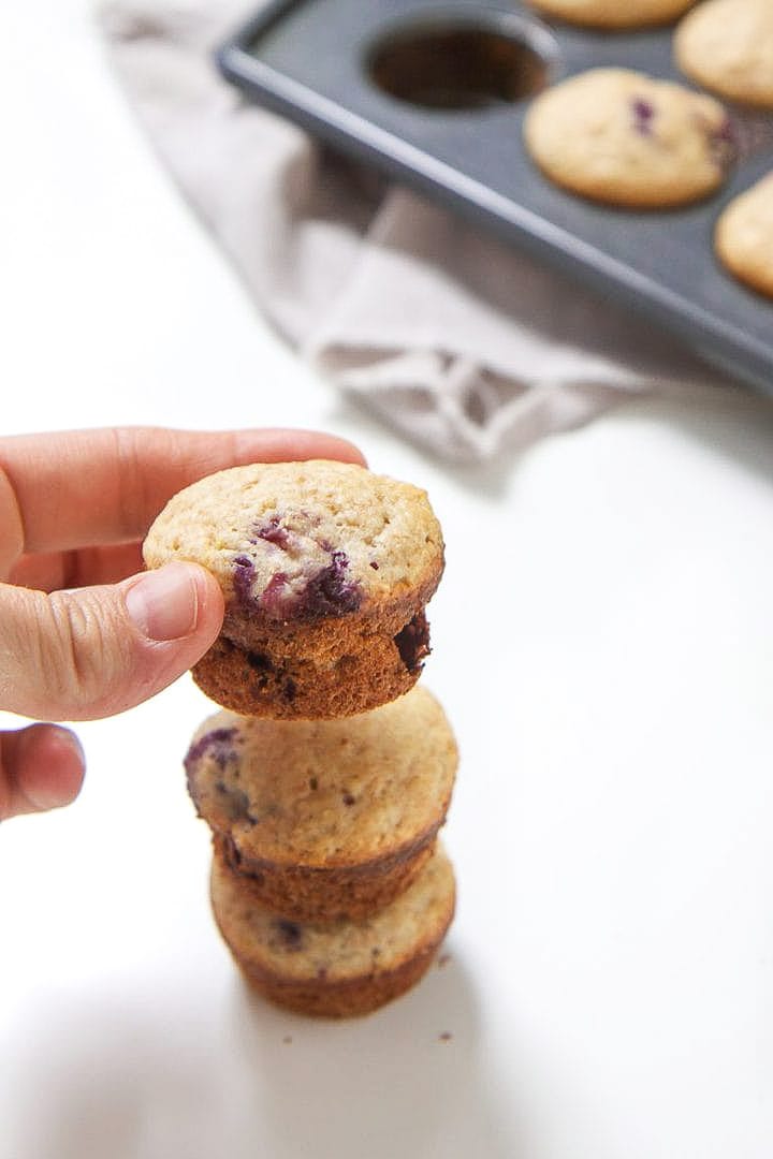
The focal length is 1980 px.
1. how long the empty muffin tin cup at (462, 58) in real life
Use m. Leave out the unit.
0.054
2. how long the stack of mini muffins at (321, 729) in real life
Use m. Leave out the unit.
0.094
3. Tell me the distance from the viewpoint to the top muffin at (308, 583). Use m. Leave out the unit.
0.301
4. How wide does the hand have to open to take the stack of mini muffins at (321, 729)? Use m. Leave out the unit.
0.043
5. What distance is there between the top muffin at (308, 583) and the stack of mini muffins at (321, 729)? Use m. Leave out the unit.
0.054
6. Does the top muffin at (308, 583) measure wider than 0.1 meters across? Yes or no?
no
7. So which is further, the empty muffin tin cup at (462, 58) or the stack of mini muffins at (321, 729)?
empty muffin tin cup
